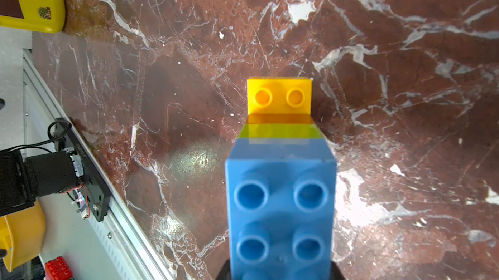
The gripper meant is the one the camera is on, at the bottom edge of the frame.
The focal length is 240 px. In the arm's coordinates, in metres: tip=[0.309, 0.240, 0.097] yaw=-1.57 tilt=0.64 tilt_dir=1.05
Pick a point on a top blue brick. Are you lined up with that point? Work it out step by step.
Top blue brick: pixel (280, 171)
Where the gripper would land if lowered straight down: (280, 270)
Error right in the picture ≈ 0.011 m
Error up in the picture ≈ 0.044 m
Picture right, in the arm's axes = (cos(yaw), sin(yaw)) = (cos(-1.57), sin(-1.57)) = (0.001, -1.000)
Picture up, in the arm's axes = (-sin(yaw), cos(yaw)) = (1.000, 0.001)
Move = error right × picture right + error up × picture up = 0.011 × (0.001, -1.000) + 0.044 × (1.000, 0.001) = (0.044, -0.011) m
New position = tip + move = (0.309, 0.240) + (0.044, -0.011) = (0.353, 0.229) m
Length of the move = √(0.044² + (-0.011)²) = 0.045 m
Lined up (within 0.02 m)? 0.045 ≥ 0.02, so no
